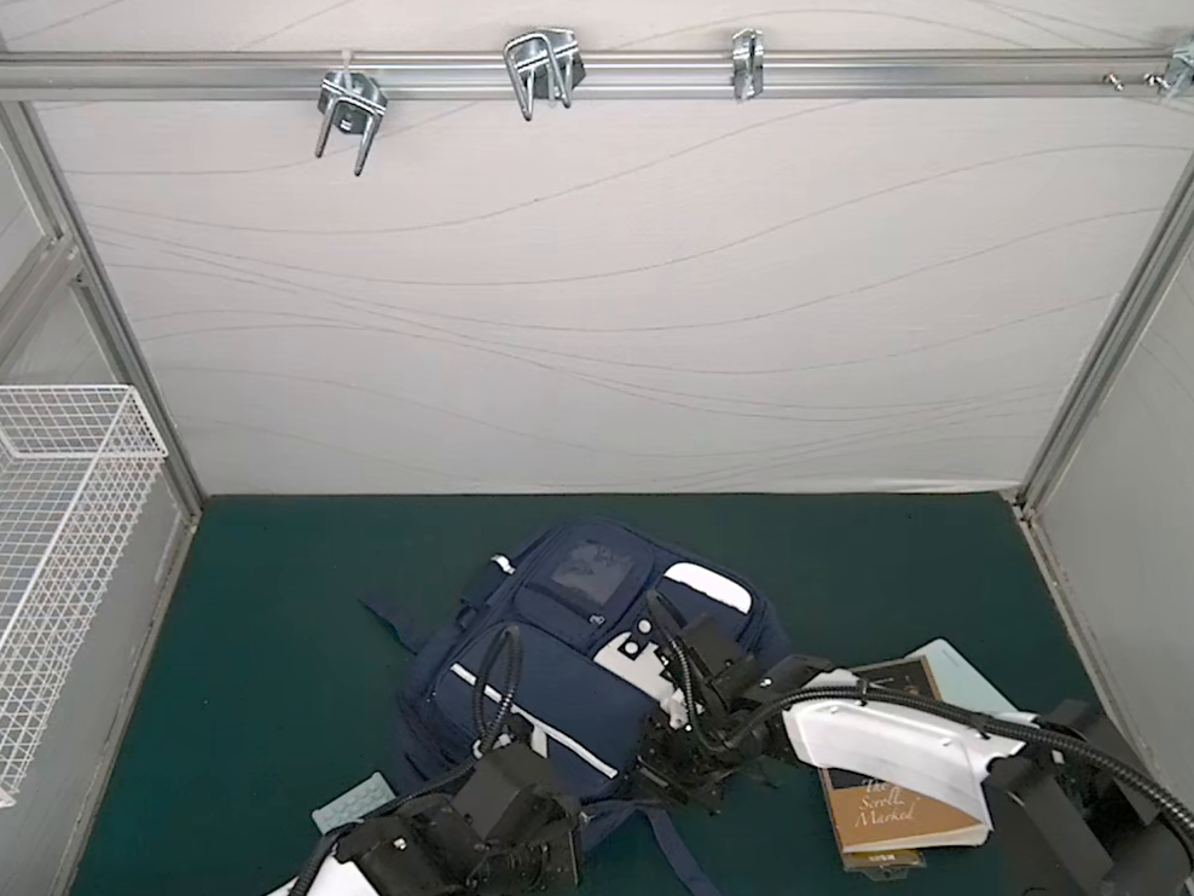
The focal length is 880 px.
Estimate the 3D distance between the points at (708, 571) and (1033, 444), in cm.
51.5
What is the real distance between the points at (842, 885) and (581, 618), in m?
0.407
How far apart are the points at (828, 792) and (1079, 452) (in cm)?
62.5
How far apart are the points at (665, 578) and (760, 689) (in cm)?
39.0
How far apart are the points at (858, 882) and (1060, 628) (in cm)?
45.8
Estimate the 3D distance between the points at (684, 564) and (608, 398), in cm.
24.0
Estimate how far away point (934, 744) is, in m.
0.562
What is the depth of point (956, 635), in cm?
109.7
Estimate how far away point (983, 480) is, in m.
1.275
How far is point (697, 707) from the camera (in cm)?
77.4
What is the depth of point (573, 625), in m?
1.051
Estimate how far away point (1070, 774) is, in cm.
55.0
